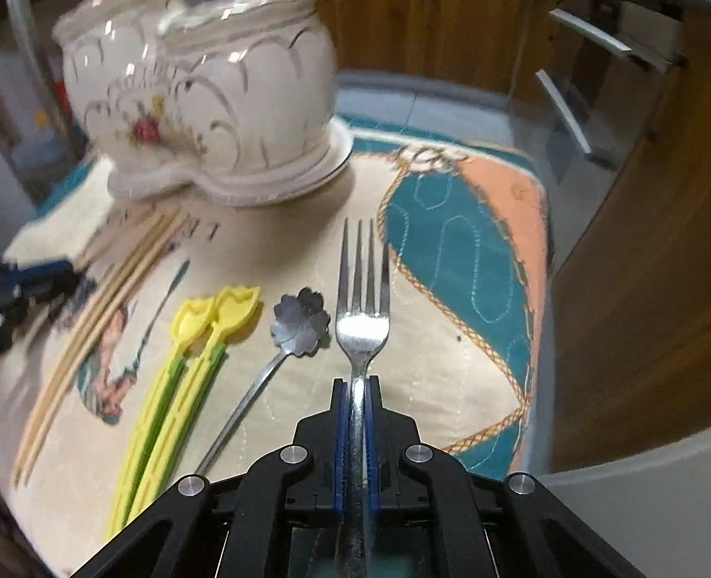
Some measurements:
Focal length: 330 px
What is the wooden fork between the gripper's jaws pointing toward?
The fork isn't wooden but shiny metal, and its tines point away from the gripper.
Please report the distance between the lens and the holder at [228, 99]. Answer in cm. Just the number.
11.6
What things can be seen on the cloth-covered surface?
There are wooden chopsticks, two yellow and green plastic utensils, a metal spoon with a flower-shaped bowl, a metal fork and cream ceramic pots.
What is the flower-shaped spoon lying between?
The spoon lies between the yellow and green plastic utensils on its left and the metal fork on its right.
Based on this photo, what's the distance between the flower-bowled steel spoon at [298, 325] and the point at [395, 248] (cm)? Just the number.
6.2
